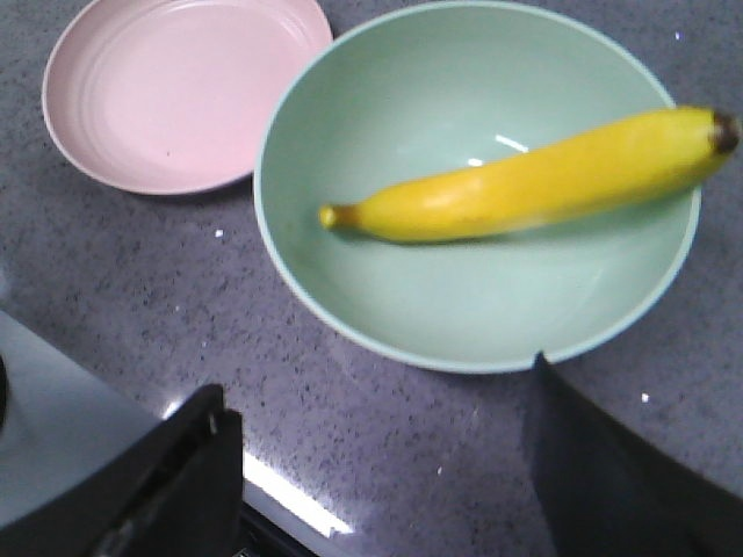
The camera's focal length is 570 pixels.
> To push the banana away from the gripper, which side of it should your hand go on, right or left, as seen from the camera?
left
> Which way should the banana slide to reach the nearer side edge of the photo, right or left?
right
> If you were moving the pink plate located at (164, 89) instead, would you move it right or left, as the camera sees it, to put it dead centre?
right
